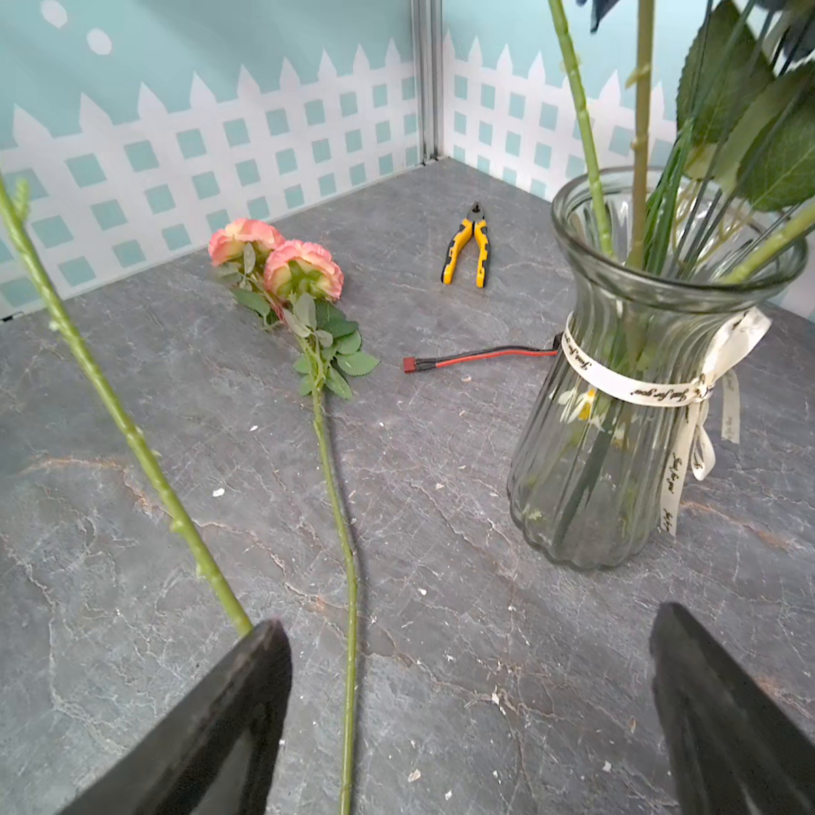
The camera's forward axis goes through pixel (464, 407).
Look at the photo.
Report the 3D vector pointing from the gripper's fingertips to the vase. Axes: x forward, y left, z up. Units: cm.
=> (14.9, -7.2, 2.7)
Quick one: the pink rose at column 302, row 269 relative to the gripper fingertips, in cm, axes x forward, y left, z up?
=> (38.0, 16.6, 17.2)
